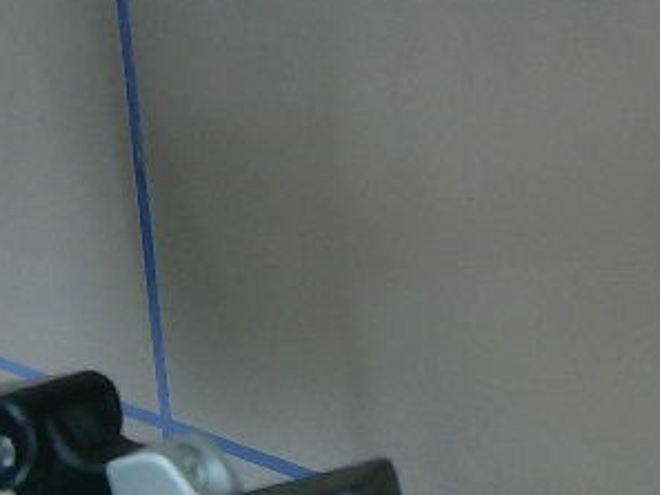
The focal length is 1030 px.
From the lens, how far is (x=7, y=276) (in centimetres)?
79.0

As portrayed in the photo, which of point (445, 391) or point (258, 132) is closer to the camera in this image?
point (445, 391)

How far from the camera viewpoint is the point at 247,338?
62.6 centimetres

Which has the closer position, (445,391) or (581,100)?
(581,100)

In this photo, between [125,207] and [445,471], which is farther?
[125,207]

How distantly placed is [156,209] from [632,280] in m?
0.321

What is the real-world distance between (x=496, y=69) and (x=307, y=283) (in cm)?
17.9

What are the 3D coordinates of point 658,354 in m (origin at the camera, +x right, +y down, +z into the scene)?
(0.146, 0.047, 0.442)

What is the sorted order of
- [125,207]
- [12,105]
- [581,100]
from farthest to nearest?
[12,105]
[125,207]
[581,100]

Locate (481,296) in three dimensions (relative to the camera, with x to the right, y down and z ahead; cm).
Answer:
(7.4, 2.4, 50.0)

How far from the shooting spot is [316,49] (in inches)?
20.89

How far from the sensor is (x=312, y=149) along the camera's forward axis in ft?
1.808

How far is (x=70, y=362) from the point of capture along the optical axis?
2.504ft

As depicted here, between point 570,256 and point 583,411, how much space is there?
0.077m

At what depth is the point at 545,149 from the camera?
454 mm

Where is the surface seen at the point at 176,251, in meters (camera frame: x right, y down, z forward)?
(-0.093, 0.003, 0.650)

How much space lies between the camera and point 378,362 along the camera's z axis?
1.833ft

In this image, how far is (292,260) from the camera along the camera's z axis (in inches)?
22.98

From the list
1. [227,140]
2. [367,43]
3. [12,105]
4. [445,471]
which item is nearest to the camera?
[367,43]

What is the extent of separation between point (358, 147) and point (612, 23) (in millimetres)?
157

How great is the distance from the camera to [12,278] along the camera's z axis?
0.787 meters

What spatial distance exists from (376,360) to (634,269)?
0.170 meters

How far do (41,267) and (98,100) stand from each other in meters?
0.152
